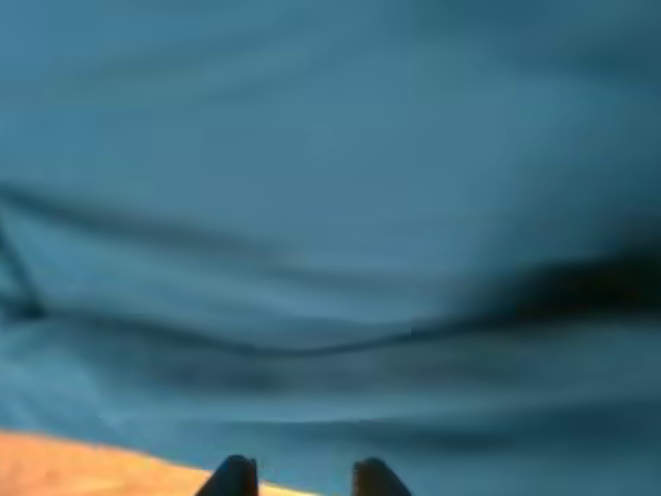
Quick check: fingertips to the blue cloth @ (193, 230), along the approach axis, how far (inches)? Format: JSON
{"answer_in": 6.2}
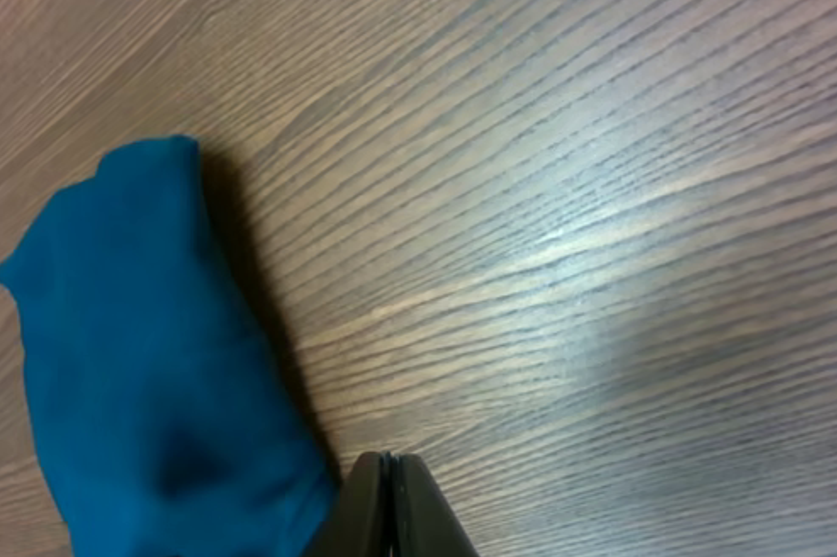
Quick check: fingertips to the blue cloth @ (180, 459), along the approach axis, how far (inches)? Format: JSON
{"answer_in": 6.0}
